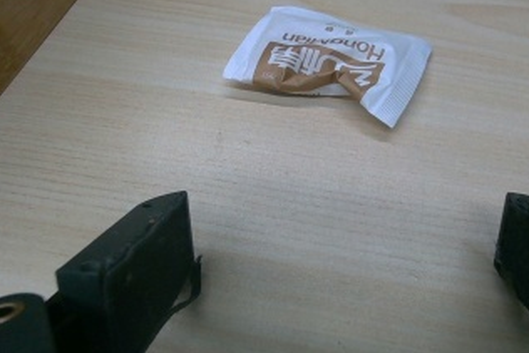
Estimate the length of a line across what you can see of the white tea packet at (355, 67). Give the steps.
Real size ≈ 6.7 cm
Edge pixels: (246, 36), (415, 85)
Apparent size = sqrt((415 - 246)^2 + (85 - 36)^2) = 176 px
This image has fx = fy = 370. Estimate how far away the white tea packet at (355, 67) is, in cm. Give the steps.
Depth = focal length * real size / apparent size = 370 * 6.7 / 176 = 14.1 cm
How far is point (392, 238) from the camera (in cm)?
10.8
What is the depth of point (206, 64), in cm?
14.2
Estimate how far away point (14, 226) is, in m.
0.109
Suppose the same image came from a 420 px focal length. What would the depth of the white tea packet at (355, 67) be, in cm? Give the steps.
Depth = focal length * real size / apparent size = 420 * 6.7 / 176 = 16.0 cm
